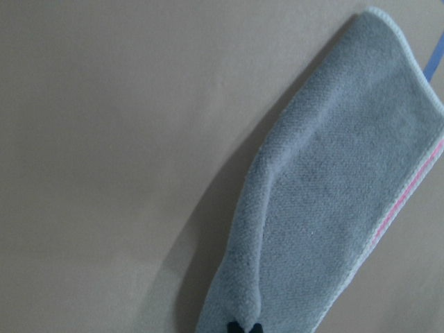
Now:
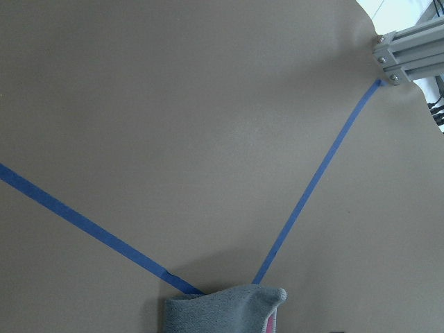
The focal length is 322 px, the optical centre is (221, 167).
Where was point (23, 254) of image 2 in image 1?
out of view
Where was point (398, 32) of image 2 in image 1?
out of view
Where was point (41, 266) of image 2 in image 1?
out of view
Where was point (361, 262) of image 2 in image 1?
out of view
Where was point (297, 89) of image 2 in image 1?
out of view
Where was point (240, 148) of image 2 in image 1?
out of view
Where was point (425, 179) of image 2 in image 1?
out of view
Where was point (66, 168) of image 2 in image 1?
out of view
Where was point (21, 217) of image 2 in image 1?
out of view
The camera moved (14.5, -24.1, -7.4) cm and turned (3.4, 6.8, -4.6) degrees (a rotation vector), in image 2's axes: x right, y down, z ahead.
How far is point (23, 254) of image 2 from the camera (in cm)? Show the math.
Same point in image 1: out of view, so can't triangulate
Depth by eye ~ 26.3 cm
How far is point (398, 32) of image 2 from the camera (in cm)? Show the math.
Same point in image 1: out of view, so can't triangulate
Depth by eye ~ 40.9 cm
